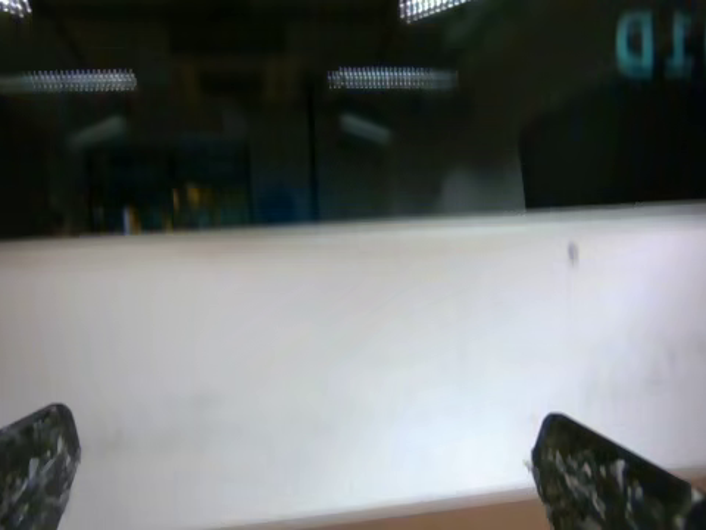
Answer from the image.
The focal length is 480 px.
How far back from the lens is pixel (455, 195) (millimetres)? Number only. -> 764
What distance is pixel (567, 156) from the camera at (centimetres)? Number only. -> 79.8
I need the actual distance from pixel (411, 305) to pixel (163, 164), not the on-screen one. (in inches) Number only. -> 15.9
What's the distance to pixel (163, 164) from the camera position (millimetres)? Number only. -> 669
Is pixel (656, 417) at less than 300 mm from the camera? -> No
